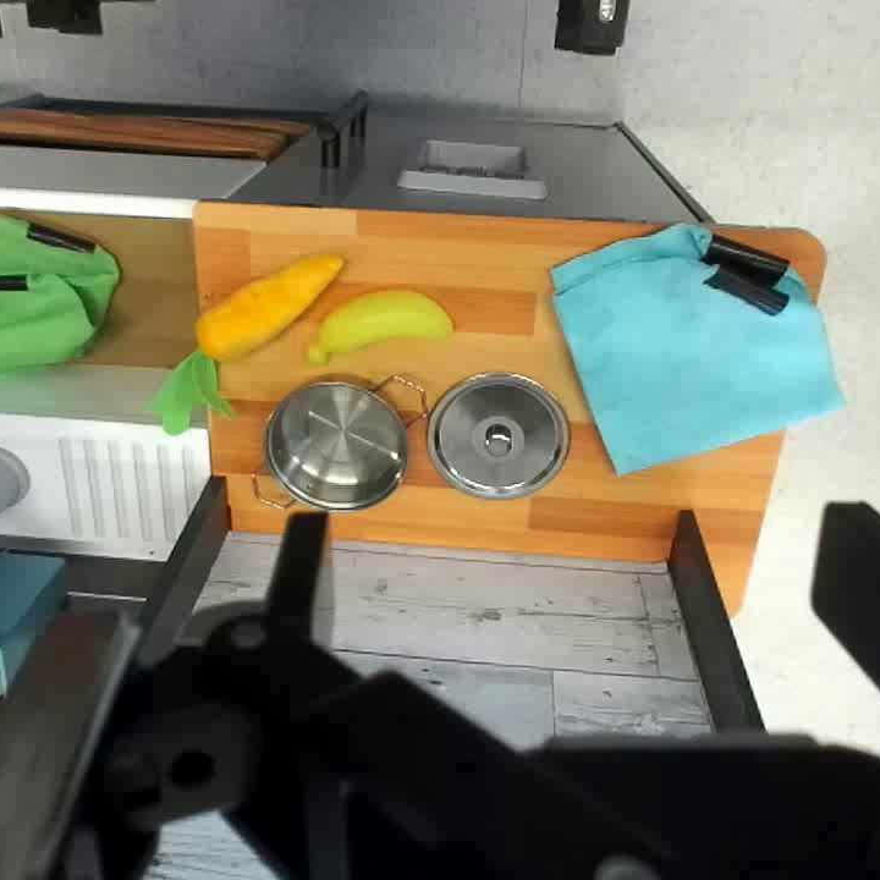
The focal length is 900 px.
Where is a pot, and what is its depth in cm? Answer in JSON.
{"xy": [335, 445], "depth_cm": 62.2}
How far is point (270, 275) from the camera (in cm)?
56.6
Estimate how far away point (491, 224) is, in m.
0.542
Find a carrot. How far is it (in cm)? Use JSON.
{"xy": [267, 308], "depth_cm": 55.6}
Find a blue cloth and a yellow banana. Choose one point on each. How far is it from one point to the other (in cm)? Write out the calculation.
Blue cloth: pixel (702, 356), depth ≈ 55.7 cm
Yellow banana: pixel (383, 320), depth ≈ 56.0 cm
Gap across the image ≈ 20.0 cm
Depth gap = 56.0 − 55.7 = 0.3 cm
Straight-line distance = √(gap across the image² + depth gap²) = √(20.0² + 0.3²) = 20.0 cm
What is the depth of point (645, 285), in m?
0.542
